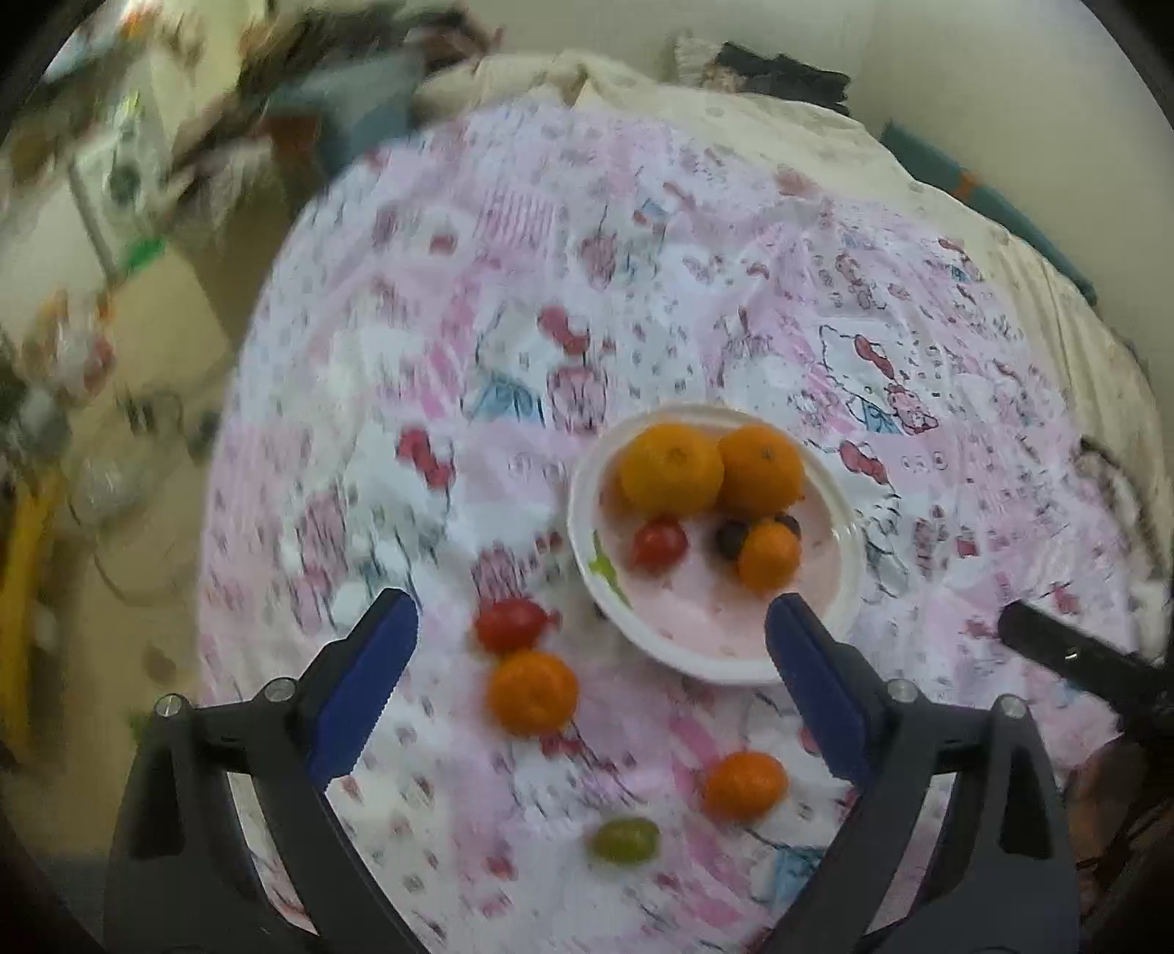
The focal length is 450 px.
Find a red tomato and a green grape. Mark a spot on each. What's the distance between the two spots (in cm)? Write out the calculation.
Red tomato: at (658, 543), depth ≈ 25.3 cm
Green grape: at (624, 839), depth ≈ 16.0 cm
Gap in the image plane ≈ 13.4 cm
Depth gap = 25.3 - 16.0 = 9.3 cm
Straight-line distance = √(gap in the image plane² + depth gap²) = √(13.4² + 9.3²) = 16.3 cm
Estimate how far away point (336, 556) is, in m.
0.220
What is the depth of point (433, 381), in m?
0.296
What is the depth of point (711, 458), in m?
0.259
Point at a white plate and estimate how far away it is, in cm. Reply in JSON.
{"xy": [843, 579], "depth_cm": 25.4}
